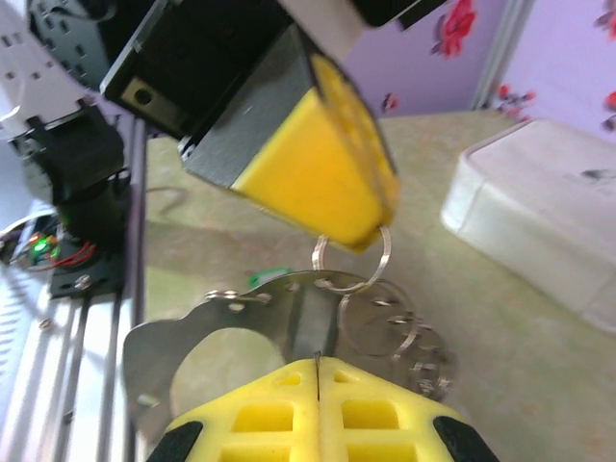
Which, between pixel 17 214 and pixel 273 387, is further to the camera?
pixel 17 214

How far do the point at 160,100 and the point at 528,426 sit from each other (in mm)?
364

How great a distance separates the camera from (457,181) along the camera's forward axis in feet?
1.52

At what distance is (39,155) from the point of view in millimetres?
326

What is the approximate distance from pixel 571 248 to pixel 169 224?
0.45 meters

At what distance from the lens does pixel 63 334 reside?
347mm

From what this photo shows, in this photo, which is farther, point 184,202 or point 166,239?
point 184,202

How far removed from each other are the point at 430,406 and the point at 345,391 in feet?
0.05

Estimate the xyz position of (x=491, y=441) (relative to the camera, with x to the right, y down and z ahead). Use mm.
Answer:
(147, 170, 301)

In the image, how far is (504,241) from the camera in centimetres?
43.1

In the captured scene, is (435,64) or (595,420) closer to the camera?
(595,420)

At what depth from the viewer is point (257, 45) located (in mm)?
131

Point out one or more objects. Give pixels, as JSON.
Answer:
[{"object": "keyring", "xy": [286, 306]}]

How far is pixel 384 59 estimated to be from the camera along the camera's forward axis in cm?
75.0

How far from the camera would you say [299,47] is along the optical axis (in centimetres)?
10.9

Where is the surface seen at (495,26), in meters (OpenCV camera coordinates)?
(0.381, -0.424, 0.765)

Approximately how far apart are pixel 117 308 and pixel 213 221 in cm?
15.3

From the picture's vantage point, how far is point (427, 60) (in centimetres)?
77.5
